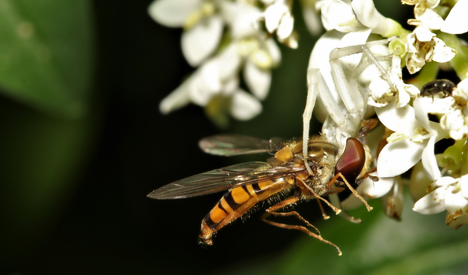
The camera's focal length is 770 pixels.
How far does the camera sit from the white crab spider? Answer: 40 millimeters
How far does the camera sit from pixel <437, 102>? Answer: 36 millimeters
How far does the camera sit from the hoverfly at <275, 177>? Answer: 42 millimeters
